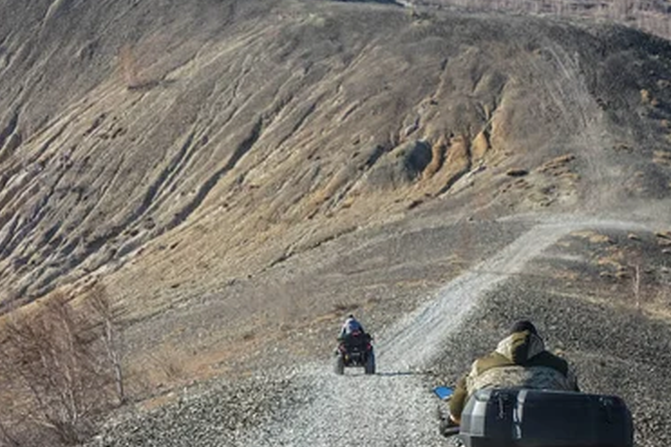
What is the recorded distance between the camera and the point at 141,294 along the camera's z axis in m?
69.6

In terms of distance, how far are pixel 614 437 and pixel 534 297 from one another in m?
35.0

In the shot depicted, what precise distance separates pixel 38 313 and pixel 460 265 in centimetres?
1764

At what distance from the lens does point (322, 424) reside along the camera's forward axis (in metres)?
23.5

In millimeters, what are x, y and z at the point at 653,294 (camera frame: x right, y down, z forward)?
(12959, 2867, 54138)

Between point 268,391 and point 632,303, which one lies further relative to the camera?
point 632,303

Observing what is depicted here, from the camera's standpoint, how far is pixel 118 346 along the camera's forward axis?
167ft

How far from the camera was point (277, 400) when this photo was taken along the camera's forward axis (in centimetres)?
2727

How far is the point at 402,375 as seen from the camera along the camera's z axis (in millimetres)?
30516

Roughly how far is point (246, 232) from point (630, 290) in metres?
29.1

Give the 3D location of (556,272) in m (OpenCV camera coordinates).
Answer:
(8.85, 1.96, 53.47)

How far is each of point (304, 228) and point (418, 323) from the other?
32959 millimetres

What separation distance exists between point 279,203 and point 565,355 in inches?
1793

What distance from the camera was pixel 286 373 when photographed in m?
33.3

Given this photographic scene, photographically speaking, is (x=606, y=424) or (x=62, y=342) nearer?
(x=606, y=424)

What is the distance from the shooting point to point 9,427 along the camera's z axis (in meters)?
39.5

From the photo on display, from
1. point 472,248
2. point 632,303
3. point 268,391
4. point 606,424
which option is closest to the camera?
point 606,424

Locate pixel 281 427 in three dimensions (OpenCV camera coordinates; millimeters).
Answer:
(-953, 3584, 23346)

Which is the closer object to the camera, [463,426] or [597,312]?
[463,426]

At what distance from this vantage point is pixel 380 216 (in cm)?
7255

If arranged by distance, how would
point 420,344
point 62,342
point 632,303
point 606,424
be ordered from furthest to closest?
point 632,303, point 62,342, point 420,344, point 606,424

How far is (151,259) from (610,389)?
50.1m

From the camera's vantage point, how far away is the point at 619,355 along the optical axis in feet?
124
